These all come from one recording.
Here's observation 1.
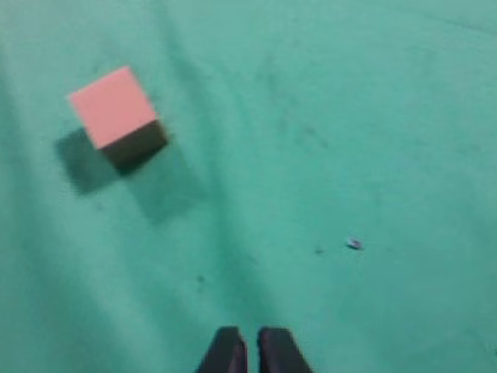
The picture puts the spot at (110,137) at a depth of 0.267 m.
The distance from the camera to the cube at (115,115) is 0.270 m.
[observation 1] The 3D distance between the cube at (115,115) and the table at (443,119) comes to 0.160 m.
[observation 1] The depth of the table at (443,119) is 0.295 m.
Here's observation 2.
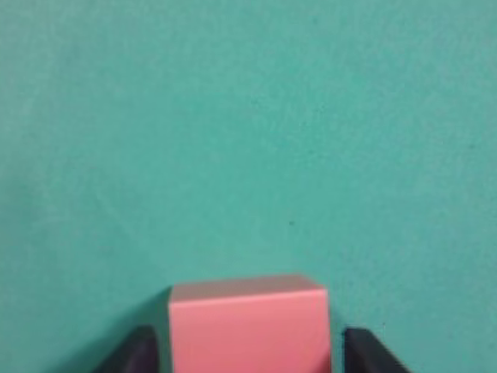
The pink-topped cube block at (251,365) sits 0.113 m from the camera.
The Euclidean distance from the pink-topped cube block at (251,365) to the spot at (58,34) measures 0.095 m.
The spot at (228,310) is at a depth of 0.114 m.
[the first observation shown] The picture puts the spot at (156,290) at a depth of 0.276 m.
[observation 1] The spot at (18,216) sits 0.289 m from the camera.
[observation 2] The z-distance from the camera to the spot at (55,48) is 0.150 m.
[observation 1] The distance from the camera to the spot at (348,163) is 0.291 m.
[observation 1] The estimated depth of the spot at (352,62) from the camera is 0.307 m.
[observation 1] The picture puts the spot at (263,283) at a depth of 0.275 m.
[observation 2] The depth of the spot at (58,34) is 0.150 m.
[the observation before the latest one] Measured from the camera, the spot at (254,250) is 0.280 m away.
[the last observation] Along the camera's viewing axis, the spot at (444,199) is 0.158 m out.
